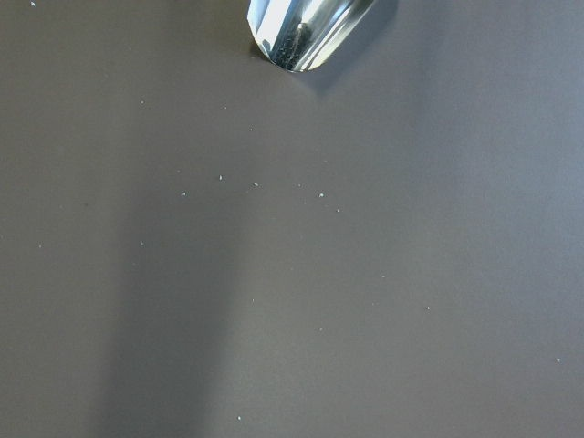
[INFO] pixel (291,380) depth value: 33.6 cm
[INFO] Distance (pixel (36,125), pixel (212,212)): 15.8 cm
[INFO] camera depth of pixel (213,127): 33.5 cm
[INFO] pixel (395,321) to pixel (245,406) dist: 13.8 cm
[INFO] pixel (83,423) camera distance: 34.0 cm
